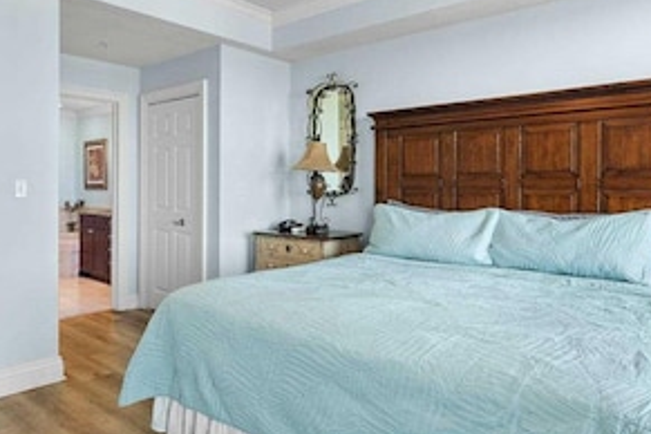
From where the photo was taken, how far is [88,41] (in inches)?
163

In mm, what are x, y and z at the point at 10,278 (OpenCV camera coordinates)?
(-1938, 365, 3073)

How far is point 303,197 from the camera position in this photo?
4.88 m

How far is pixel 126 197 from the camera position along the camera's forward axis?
5.15m

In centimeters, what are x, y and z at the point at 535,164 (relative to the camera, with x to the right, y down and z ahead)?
(134, -36, 352)

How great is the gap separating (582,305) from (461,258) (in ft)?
3.18

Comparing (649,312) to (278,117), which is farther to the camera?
(278,117)

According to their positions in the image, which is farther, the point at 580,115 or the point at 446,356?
the point at 580,115

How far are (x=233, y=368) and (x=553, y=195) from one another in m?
2.38

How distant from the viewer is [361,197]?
4.45 metres

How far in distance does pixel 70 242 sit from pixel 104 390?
4.64 meters

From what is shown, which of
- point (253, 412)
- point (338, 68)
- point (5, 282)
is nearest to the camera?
point (253, 412)

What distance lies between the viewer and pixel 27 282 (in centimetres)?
316

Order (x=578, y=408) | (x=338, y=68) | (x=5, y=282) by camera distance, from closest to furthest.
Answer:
(x=578, y=408)
(x=5, y=282)
(x=338, y=68)

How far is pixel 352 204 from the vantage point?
451 centimetres

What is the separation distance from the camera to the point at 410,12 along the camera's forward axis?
3.60 meters

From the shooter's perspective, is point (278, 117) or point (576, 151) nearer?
point (576, 151)

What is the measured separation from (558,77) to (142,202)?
12.7 ft

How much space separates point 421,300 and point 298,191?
2805 mm

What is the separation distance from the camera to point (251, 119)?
15.0 feet

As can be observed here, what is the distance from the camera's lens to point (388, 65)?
4.24 m

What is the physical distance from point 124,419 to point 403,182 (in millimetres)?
2527

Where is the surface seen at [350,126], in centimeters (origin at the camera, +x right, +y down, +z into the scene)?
(18, -79, 448)
